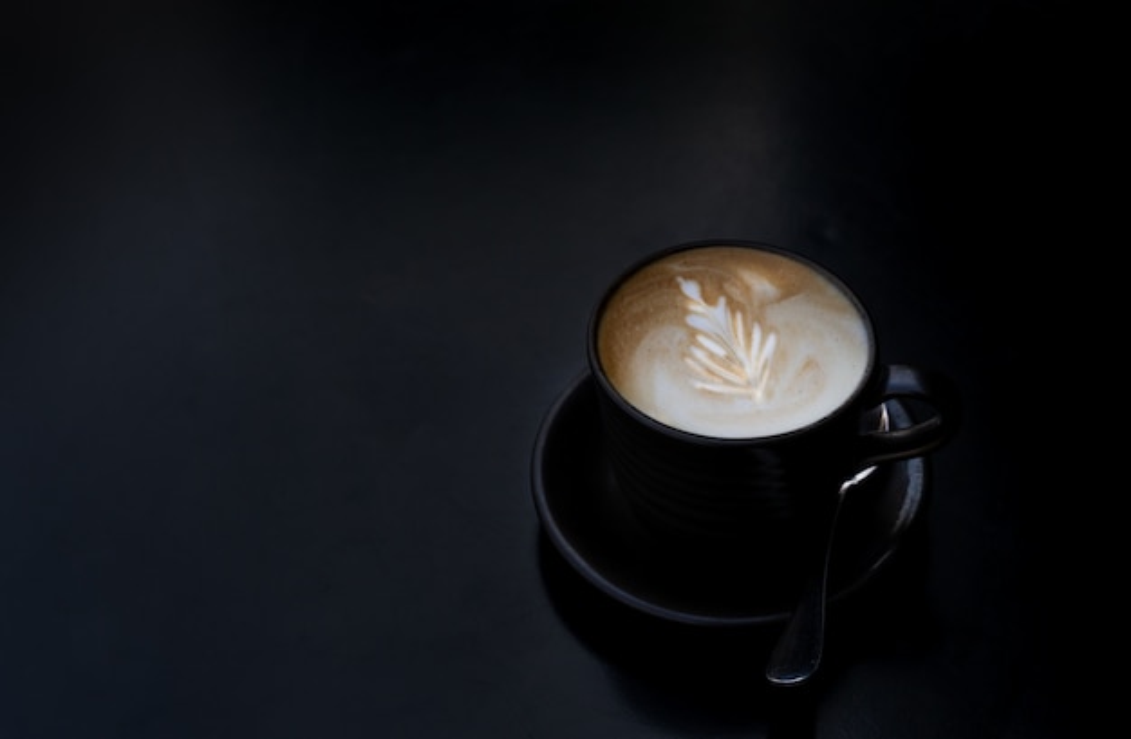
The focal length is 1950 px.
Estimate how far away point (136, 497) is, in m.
0.74
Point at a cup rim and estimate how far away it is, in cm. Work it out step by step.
Position in the image: (709, 438)
Opposite edges: (586, 336), (878, 347)
Apparent size = √((878 - 586)² + (347 - 336)²) = 292 px
Physical size ≈ 9.9 cm
Distance = focal length · physical size / apparent size = 1950 · 9.9 / 292 = 66.1 cm
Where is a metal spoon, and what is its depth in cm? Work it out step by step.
Position in the image: (810, 608)
Opposite edges: (785, 683), (886, 409)
Apparent size = √((886 - 785)² + (683 - 409)²) = 292 px
Physical size ≈ 9.6 cm
Distance = focal length · physical size / apparent size = 1950 · 9.6 / 292 = 64.1 cm
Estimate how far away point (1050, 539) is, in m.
0.70
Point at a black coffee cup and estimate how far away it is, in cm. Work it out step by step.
Position in the image: (747, 400)
Opposite edges: (606, 291), (844, 479)
Apparent size = √((844 - 606)² + (479 - 291)²) = 303 px
Physical size ≈ 10.4 cm
Distance = focal length · physical size / apparent size = 1950 · 10.4 / 303 = 66.9 cm
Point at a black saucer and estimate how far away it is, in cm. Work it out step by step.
Position in the image: (644, 564)
Opposite edges: (535, 506), (897, 550)
Apparent size = √((897 - 535)² + (550 - 506)²) = 365 px
Physical size ≈ 12.8 cm
Distance = focal length · physical size / apparent size = 1950 · 12.8 / 365 = 68.4 cm
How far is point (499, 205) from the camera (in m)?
0.86
